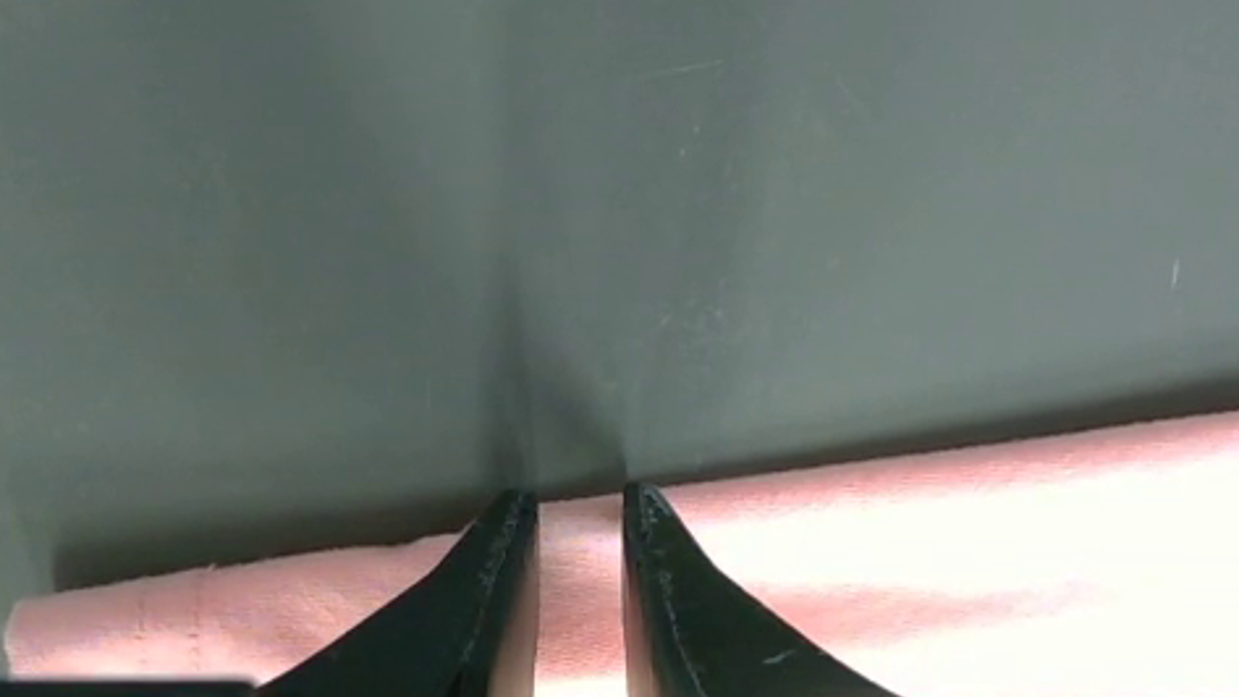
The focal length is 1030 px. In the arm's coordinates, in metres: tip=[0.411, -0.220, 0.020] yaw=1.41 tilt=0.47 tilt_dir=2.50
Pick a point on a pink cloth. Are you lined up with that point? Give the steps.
Pink cloth: pixel (1203, 559)
Where the gripper would land: (574, 509)
Offset right in the image ≈ 0.110 m
Offset up in the image ≈ -0.024 m
Image right, in the arm's axes = (cos(yaw), sin(yaw)) = (cos(1.41), sin(1.41)) = (0.160, 0.987)
Image up, in the arm's axes = (-sin(yaw), cos(yaw)) = (-0.987, 0.160)
Move = offset right × image right + offset up × image up = 0.110 × (0.160, 0.987) + (-0.024) × (-0.987, 0.160) = (0.041, 0.105) m
New position = tip + move = (0.411, -0.220) + (0.041, 0.105) = (0.452, -0.115) m
Distance to move = √(0.041² + 0.105²) = 0.113 m
Lined up (within 0.02 m)? 0.113 ≥ 0.02, so no
